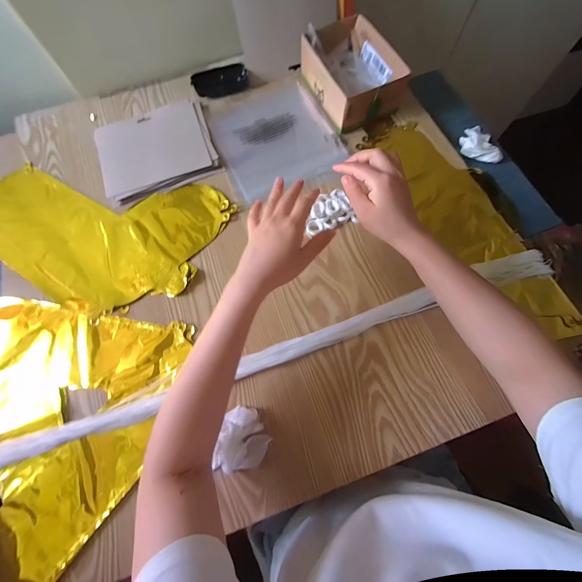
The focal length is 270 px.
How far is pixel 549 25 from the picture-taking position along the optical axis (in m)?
0.817

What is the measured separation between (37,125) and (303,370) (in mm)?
714

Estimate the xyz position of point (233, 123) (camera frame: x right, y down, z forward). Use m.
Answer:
(-0.113, -0.329, 0.531)

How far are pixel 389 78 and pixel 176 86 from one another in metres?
0.438

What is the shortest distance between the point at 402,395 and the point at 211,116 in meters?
0.597

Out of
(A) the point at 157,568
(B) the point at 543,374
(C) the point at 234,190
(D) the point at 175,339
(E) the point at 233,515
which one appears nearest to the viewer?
(A) the point at 157,568

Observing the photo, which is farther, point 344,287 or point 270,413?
point 344,287

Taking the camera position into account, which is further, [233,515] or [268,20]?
[268,20]

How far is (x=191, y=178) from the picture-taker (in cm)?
49.7

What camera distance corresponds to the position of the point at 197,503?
248 mm

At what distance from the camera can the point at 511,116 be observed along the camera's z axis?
1051mm

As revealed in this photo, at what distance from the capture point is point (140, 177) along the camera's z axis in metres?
0.492

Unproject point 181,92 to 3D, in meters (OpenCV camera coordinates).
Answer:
(-0.233, -0.424, 0.573)

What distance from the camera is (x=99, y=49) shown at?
1.686 feet

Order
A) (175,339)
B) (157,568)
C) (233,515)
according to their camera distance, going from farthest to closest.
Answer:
(175,339)
(233,515)
(157,568)

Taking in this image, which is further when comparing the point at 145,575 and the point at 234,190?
the point at 234,190

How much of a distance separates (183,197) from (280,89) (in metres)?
0.314

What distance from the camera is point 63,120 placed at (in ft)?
1.786

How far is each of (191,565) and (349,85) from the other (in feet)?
2.261

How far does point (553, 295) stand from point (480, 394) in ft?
0.619

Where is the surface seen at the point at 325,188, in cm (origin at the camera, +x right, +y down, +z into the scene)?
(6.0, -17.7, 47.2)

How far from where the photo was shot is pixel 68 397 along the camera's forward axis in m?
0.385

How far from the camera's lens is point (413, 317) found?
0.400 meters
